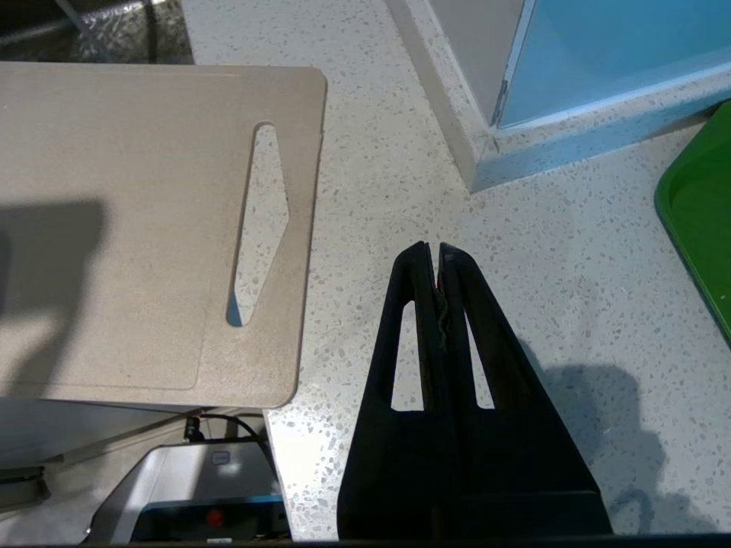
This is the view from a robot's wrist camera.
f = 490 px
Given point (235,488) and the speckled countertop at pixel (387,151), return the one closer to the camera. Don't guess: give n/a if it isn't shown.
Answer: the speckled countertop at pixel (387,151)
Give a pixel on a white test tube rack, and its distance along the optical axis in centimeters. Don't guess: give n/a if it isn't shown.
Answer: n/a
